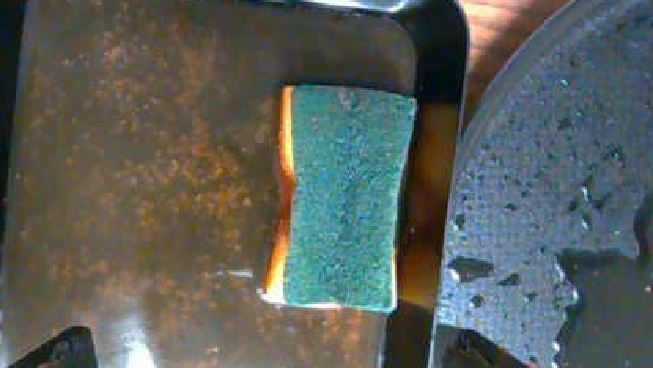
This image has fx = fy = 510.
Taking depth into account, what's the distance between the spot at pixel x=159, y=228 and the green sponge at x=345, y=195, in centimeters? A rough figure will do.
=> 8
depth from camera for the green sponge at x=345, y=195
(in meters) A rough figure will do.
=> 0.20
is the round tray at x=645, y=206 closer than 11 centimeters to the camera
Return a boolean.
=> false
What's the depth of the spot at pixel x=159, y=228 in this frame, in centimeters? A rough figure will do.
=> 22
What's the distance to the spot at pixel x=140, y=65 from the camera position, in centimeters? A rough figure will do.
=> 21
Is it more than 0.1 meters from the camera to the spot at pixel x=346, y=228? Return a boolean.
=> true
